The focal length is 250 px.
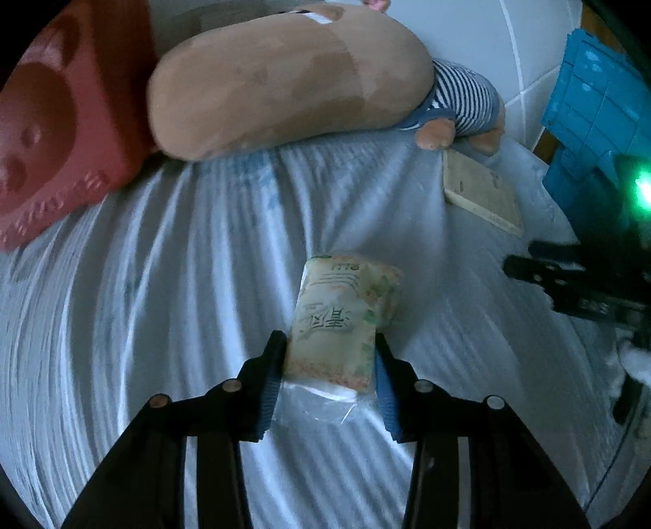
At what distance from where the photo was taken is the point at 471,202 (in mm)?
214

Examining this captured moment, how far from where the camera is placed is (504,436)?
42mm

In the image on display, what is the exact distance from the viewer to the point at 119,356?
4.29 inches

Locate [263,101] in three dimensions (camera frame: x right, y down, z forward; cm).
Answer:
(-4.4, -12.5, 14.6)

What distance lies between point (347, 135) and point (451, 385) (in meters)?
0.268

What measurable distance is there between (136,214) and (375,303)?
204 millimetres

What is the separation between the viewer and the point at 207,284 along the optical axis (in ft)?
0.471

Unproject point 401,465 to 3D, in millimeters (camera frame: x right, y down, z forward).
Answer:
(39, 97, 97)

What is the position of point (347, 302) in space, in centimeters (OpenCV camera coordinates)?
(0.9, 1.1, 10.1)

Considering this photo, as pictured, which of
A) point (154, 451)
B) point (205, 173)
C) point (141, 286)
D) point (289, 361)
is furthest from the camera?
point (205, 173)

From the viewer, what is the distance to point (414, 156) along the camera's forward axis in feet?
0.825

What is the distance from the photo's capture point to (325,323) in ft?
0.315

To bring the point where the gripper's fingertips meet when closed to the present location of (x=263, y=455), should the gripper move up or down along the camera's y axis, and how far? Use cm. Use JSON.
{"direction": "down", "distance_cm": 5.3}

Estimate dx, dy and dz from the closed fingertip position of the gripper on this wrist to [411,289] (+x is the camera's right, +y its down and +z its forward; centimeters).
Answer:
(5.5, -2.5, 2.4)

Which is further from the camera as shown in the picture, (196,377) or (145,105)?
(145,105)

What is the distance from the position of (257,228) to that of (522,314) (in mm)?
213

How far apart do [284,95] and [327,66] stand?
0.041 m

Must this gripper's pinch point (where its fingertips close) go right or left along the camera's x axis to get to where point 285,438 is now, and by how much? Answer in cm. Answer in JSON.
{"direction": "left", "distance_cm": 1.9}

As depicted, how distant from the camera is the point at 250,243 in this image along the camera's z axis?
0.535 feet

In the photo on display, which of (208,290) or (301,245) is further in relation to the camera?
(301,245)

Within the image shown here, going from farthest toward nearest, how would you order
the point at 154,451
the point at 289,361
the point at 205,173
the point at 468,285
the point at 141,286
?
the point at 205,173 → the point at 468,285 → the point at 141,286 → the point at 289,361 → the point at 154,451

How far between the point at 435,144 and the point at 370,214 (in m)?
0.130

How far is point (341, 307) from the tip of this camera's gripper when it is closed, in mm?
38

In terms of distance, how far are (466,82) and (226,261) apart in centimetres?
33.0

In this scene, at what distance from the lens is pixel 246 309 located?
13.8 centimetres

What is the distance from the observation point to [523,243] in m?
0.196

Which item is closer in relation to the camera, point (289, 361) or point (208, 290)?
point (289, 361)
